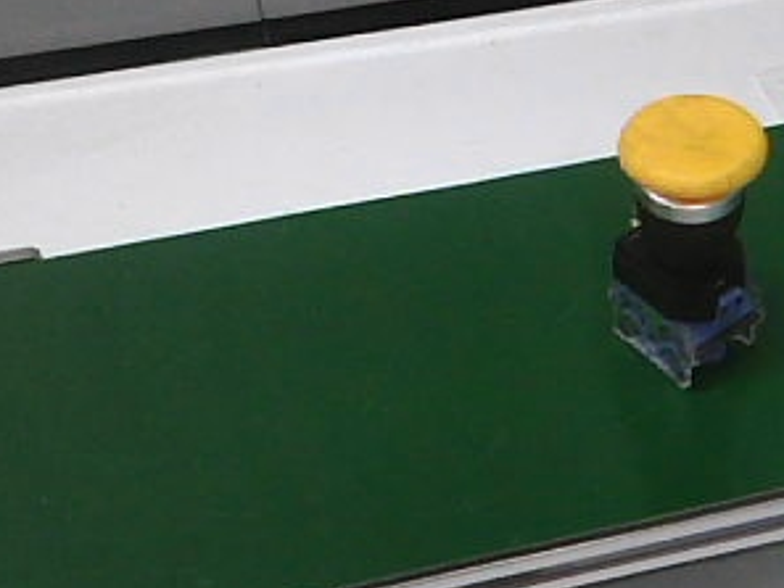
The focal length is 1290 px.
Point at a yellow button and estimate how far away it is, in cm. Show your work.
Position in the image: (687, 146)
Endpoints: (619, 148), (766, 148)
Size in pixels = 766 - 619 = 147 px
Physical size ≈ 3.7 cm
Distance from the camera = focal length · physical size / size in pixels = 1290 · 3.7 / 147 = 32.5 cm
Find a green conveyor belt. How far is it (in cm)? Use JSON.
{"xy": [54, 457], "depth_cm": 36.1}
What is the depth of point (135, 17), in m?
0.577
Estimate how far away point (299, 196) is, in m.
0.535
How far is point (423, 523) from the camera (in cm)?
34.4
